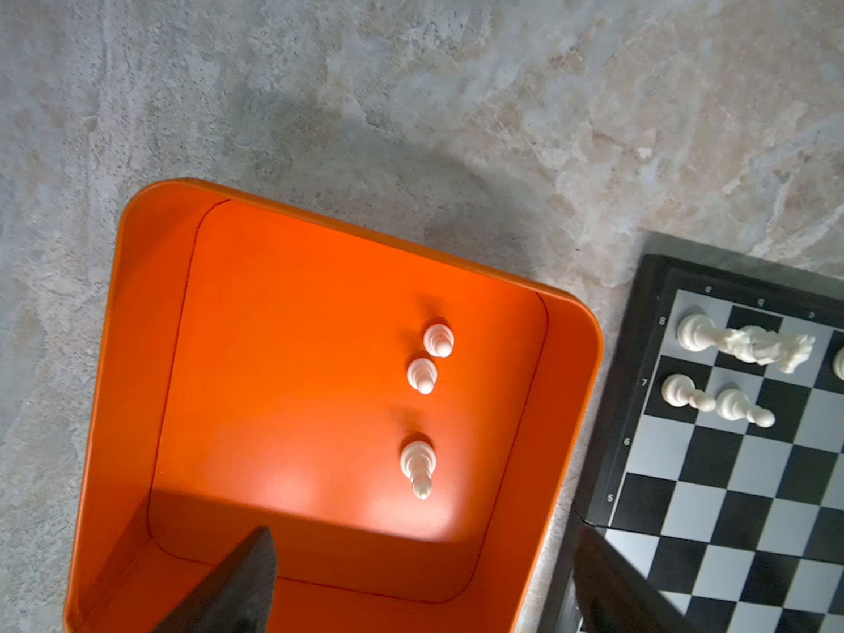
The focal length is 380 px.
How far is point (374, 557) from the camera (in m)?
0.220
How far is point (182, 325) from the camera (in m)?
0.191
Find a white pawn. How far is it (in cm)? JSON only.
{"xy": [678, 389], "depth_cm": 19.8}
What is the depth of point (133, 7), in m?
0.171
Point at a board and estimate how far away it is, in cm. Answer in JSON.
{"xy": [803, 537], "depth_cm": 22.9}
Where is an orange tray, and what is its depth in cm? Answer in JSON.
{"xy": [259, 412], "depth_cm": 20.1}
